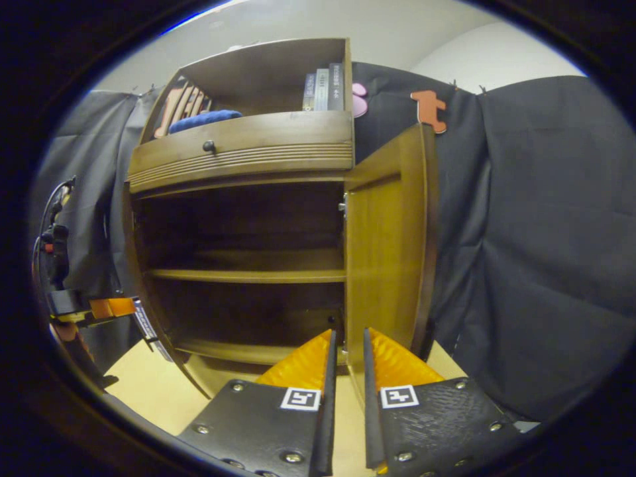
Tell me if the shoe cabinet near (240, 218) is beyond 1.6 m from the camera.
No.
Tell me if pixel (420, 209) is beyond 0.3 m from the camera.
No.
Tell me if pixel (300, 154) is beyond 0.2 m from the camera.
Yes.
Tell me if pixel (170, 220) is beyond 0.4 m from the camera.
Yes.
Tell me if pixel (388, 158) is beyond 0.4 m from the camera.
No.
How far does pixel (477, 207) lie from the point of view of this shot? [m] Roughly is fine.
Somewhere near 0.76 m.
